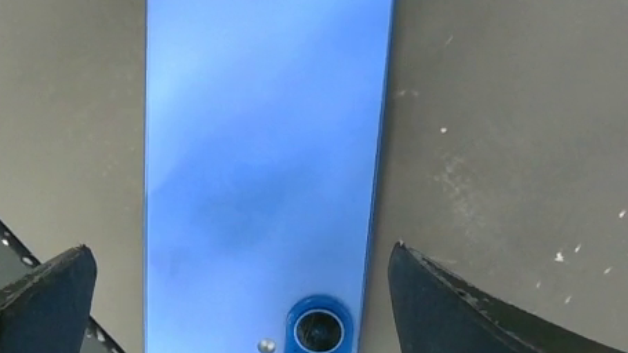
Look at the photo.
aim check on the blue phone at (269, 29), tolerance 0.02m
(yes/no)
No

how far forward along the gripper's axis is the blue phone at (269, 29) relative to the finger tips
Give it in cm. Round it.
5cm

